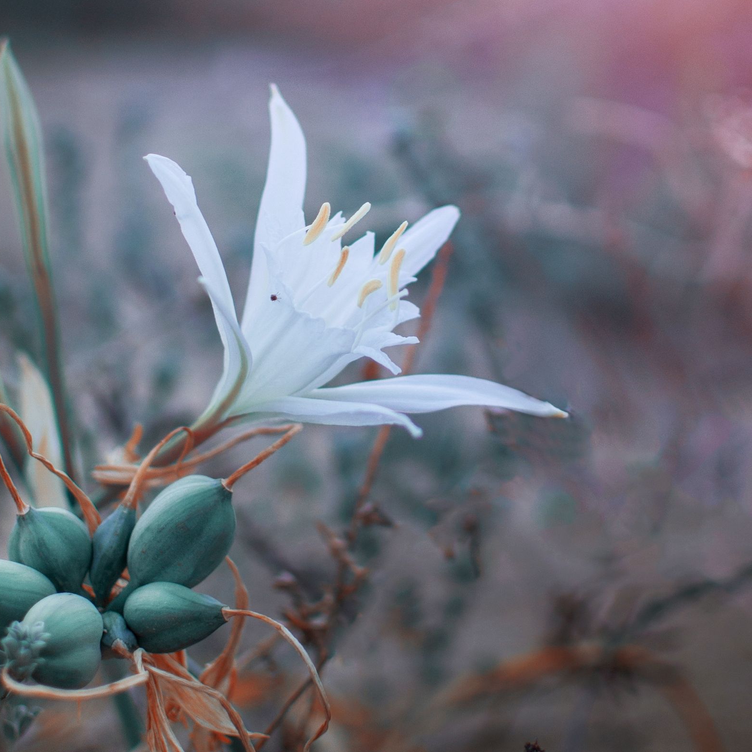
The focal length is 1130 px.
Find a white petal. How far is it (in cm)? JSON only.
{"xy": [206, 269], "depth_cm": 22.2}
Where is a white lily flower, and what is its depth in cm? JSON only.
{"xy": [321, 306], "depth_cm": 25.4}
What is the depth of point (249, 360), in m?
0.236
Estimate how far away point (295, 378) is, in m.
0.240
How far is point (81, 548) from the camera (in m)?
0.223
